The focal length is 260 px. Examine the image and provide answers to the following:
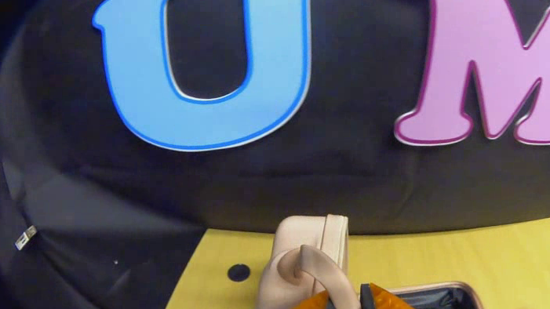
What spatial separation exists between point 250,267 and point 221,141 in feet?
1.21

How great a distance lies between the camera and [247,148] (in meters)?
0.37

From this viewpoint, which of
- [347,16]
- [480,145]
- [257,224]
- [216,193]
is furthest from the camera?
[257,224]

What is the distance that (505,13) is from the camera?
6.81 inches

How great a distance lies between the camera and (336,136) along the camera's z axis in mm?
331

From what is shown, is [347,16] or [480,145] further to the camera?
[480,145]

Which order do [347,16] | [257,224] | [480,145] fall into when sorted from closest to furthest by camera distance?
[347,16]
[480,145]
[257,224]

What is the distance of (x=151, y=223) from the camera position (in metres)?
0.61

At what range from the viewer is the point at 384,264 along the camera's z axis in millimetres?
477

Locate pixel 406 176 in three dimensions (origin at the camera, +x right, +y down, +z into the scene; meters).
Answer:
(0.205, 0.039, 0.362)

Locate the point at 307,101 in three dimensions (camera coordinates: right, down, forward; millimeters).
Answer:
(37, -73, 305)

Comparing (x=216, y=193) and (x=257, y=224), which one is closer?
(x=216, y=193)

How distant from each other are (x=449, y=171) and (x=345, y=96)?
0.23 metres

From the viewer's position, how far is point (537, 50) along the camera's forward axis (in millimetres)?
180

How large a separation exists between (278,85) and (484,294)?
23.19 inches

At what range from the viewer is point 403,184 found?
375mm

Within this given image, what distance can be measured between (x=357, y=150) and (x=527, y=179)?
381mm

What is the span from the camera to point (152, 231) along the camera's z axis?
24.37 inches

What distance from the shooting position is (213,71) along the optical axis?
0.29m

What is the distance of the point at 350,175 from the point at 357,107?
0.13m

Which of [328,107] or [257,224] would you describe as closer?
[328,107]

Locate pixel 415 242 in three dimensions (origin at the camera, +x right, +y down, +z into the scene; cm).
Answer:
(32.7, 24.4, 50.9)

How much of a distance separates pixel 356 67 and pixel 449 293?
1.497 feet
